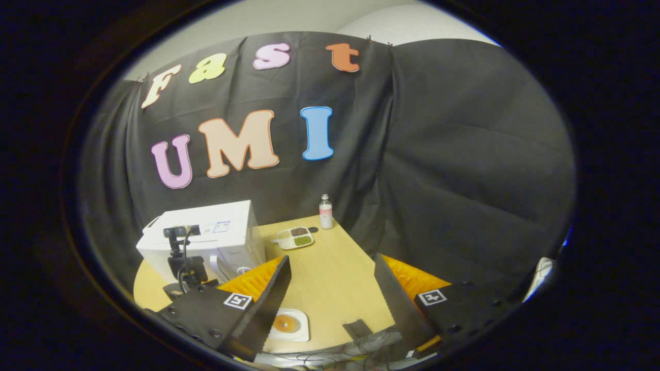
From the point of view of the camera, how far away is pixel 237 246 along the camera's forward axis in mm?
320

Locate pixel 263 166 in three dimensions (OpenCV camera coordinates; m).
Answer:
(-0.307, -0.123, 0.712)

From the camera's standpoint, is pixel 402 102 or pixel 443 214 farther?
pixel 402 102

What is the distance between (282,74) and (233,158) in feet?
1.693

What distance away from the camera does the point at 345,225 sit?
3.246 feet

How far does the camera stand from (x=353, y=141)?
0.808 meters

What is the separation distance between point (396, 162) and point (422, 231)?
0.430m

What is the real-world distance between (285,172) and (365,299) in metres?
0.678

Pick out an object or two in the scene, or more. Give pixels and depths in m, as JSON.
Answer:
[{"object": "small bottle", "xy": [325, 212], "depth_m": 0.737}, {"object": "table", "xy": [335, 288], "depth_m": 0.427}, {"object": "microwave", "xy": [216, 237], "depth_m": 0.335}]

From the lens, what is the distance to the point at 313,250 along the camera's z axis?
24.43 inches

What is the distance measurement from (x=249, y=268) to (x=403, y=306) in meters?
0.403

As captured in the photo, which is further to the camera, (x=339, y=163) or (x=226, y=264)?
(x=339, y=163)

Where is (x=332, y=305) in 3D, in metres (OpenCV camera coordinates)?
(0.007, 0.376, 0.363)

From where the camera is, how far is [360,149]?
856 millimetres

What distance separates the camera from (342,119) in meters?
0.769

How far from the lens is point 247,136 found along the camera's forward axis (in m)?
0.634

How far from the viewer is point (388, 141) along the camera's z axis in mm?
840
